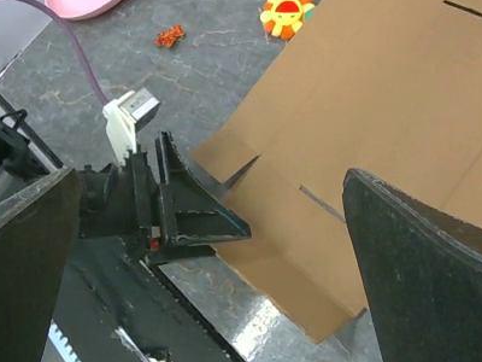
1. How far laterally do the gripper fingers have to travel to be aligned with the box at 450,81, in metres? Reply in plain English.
The side-to-side move that centers the gripper on the box at 450,81 is 0.246 metres to the right.
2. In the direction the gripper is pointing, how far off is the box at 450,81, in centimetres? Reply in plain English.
Moving straight along its axis, the tool tip reaches the level of the box at 450,81 after 25.8 centimetres.
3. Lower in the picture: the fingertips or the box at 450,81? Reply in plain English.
The fingertips are lower in the picture.
